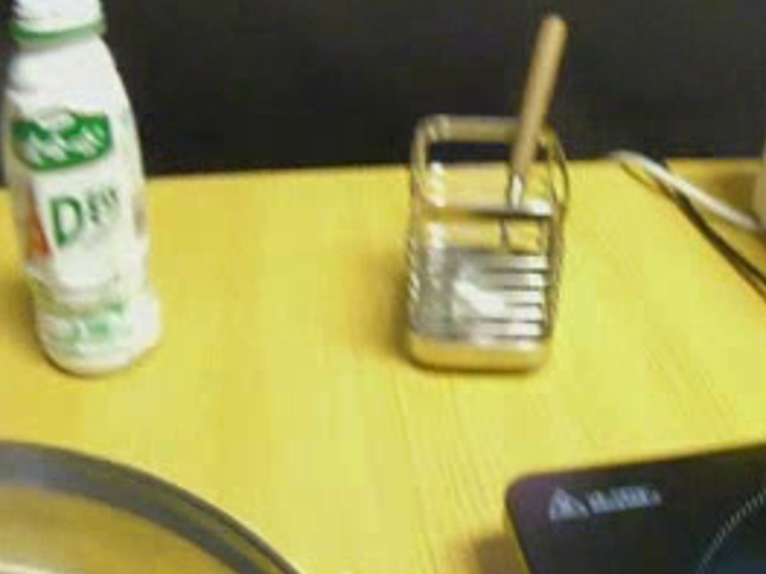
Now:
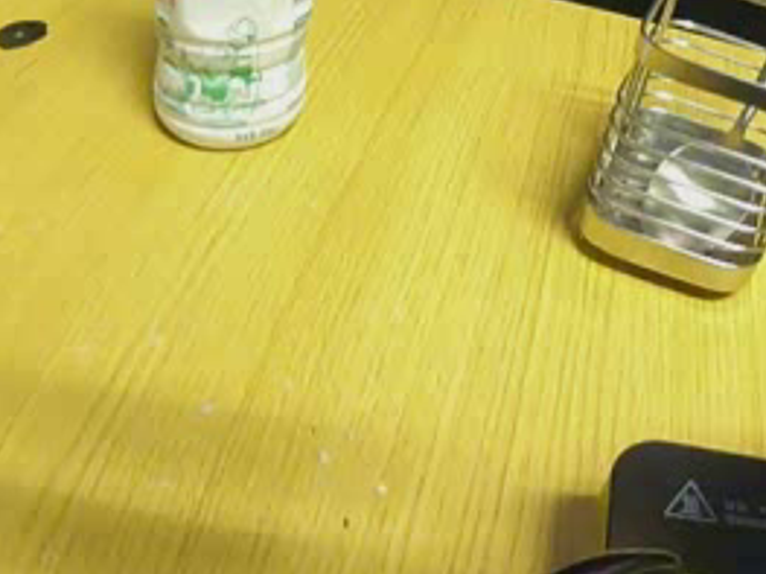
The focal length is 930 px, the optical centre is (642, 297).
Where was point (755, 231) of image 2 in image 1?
[542, 313]
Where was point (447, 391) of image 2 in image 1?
[366, 497]
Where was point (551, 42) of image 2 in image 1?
[332, 208]
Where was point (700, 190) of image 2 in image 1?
[491, 295]
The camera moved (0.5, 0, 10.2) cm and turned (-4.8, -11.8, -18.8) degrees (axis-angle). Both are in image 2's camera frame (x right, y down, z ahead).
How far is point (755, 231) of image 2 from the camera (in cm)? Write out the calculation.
Same point in image 1: (542, 313)
Lens distortion: too large to triangulate
Depth: about 34.8 cm
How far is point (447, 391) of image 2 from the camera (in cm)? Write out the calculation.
Same point in image 1: (366, 497)
Lens distortion: too large to triangulate
Depth: about 29.3 cm
